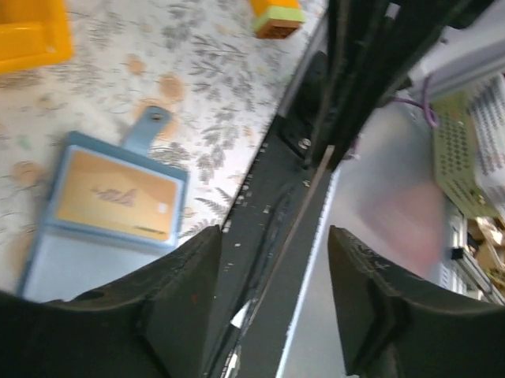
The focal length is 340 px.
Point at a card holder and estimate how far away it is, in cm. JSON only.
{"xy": [108, 227], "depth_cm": 25.5}
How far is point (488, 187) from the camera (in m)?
0.665
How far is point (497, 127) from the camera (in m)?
0.674
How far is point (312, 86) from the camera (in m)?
0.485
